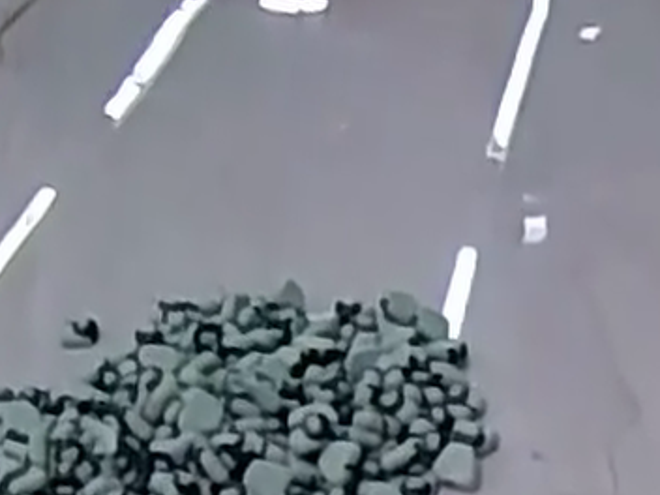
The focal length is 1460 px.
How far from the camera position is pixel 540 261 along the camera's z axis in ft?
1.566

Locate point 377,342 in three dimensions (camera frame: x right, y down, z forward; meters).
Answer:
(0.014, 0.028, 0.433)

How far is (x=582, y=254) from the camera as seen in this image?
0.482m

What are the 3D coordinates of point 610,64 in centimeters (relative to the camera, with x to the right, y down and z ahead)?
(11.6, -7.6, 61.1)

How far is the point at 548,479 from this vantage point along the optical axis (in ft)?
1.309

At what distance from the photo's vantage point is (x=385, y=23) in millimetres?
649

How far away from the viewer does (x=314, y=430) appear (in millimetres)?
393

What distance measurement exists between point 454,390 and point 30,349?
12.9 centimetres

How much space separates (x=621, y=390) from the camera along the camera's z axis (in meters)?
0.430

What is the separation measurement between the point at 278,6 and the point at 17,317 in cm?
22.2

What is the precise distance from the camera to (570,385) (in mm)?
431

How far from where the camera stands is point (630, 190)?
0.515m

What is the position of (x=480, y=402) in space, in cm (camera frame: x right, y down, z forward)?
(4.2, 4.4, 41.9)

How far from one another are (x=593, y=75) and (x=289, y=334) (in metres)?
0.228

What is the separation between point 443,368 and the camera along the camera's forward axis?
16.84 inches

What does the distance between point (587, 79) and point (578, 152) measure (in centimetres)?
7.1
